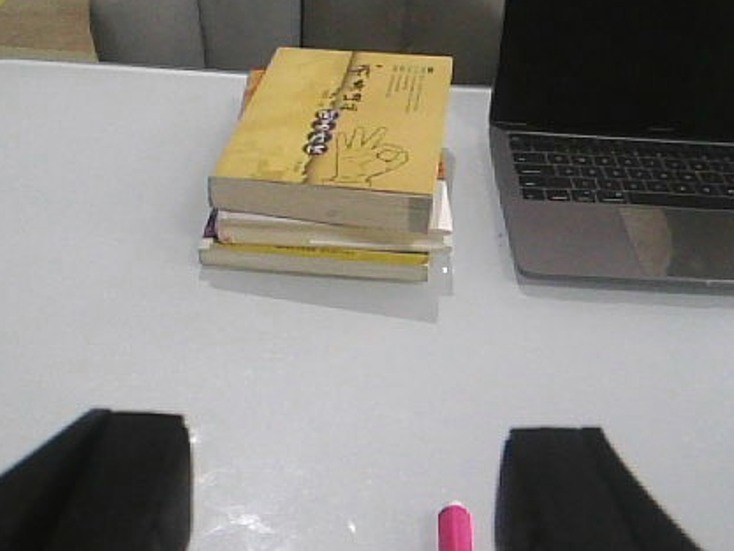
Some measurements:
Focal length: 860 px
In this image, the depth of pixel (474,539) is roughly 16.6 inches.
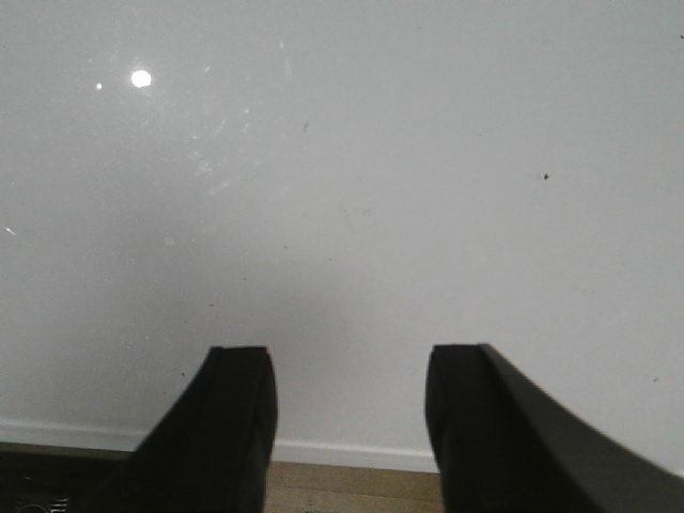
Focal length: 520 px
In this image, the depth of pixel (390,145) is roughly 12.4 inches.
